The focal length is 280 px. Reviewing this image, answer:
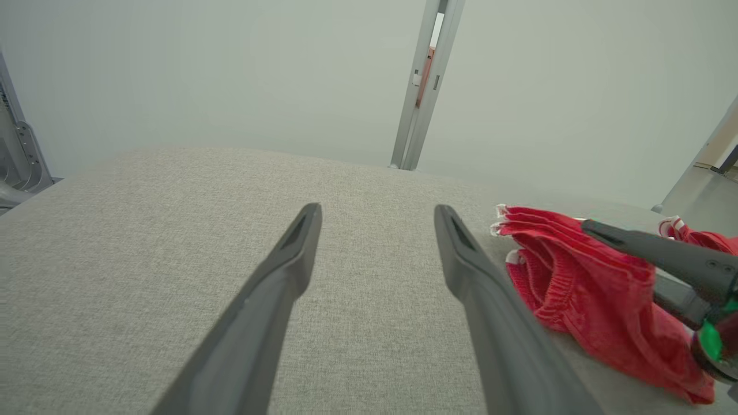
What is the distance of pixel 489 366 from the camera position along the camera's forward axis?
63mm

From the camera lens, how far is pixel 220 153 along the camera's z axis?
1.418 feet

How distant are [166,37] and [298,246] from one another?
0.799 metres

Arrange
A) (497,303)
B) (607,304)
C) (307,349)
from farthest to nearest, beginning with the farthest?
(607,304) > (307,349) > (497,303)

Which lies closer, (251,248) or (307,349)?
(307,349)

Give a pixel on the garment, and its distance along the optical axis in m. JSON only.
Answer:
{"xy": [576, 288], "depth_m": 0.229}

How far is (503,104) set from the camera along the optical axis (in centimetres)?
74.9

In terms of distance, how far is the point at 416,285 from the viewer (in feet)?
0.843

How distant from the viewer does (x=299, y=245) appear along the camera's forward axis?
0.083 m

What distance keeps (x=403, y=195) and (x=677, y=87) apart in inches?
37.66

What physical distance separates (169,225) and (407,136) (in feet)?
2.072

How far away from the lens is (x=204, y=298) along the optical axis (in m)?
0.212

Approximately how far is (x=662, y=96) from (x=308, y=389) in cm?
113.6

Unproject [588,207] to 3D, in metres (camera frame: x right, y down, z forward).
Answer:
(0.395, 0.015, 0.496)

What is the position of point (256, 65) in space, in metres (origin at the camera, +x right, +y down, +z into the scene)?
(-0.272, -0.323, 0.671)

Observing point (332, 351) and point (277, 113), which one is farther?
point (277, 113)

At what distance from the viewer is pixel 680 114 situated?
0.794 metres

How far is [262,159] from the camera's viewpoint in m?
0.436
